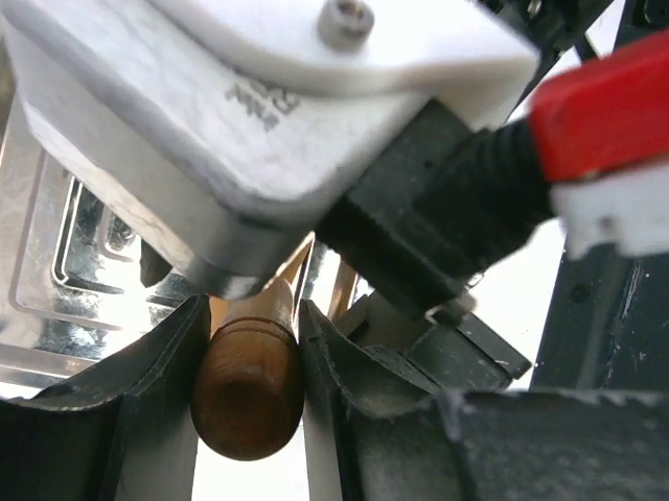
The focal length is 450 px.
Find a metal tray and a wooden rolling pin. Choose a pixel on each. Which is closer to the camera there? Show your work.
Metal tray: at (39, 303), depth ≈ 27.8 cm
Wooden rolling pin: at (248, 381), depth ≈ 10.5 cm
Depths: 10.5 < 27.8
Closer: wooden rolling pin
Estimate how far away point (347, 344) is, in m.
0.100
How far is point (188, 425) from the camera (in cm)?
11.3
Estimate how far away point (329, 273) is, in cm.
30.4
